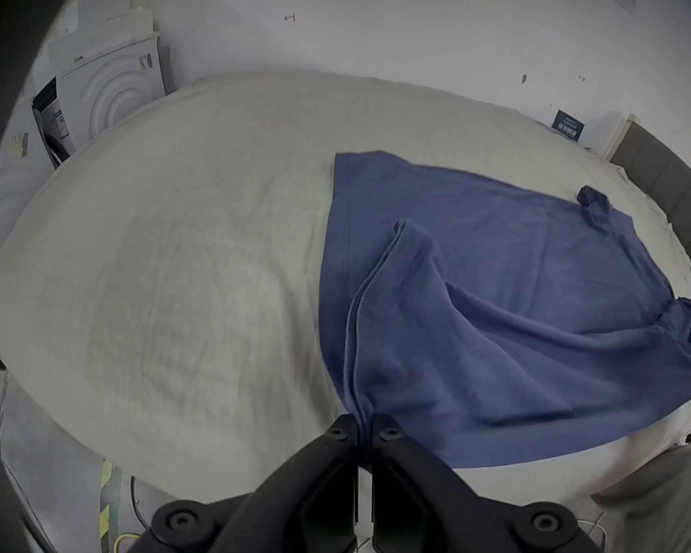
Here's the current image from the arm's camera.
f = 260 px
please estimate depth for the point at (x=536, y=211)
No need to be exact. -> Roughly 28 centimetres from the viewpoint.
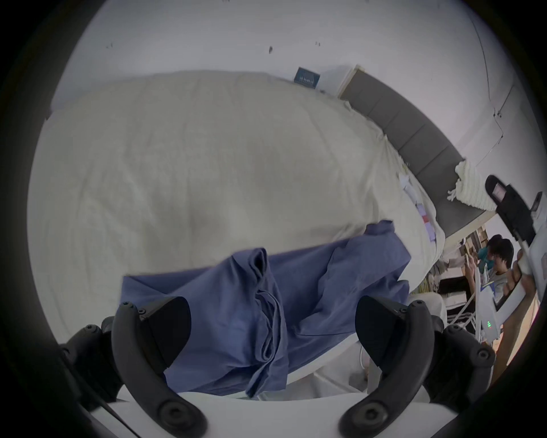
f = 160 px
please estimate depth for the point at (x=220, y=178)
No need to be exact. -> Roughly 25 centimetres from the viewpoint.
